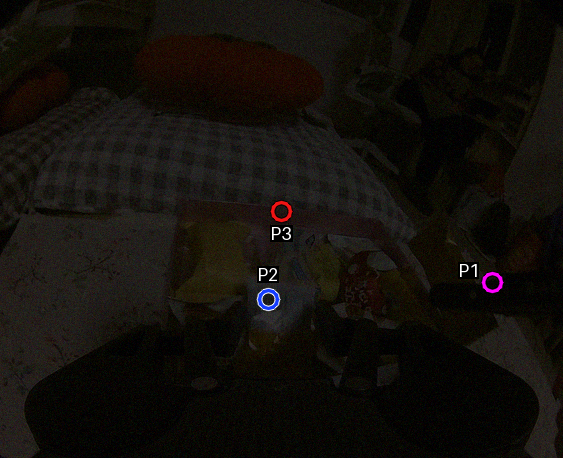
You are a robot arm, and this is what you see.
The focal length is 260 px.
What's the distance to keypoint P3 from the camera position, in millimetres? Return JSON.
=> {"result_mm": 292}
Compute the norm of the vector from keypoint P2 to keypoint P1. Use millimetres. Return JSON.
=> {"result_mm": 136}
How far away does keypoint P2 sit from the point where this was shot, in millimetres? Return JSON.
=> {"result_mm": 145}
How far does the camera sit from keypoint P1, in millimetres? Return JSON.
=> {"result_mm": 118}
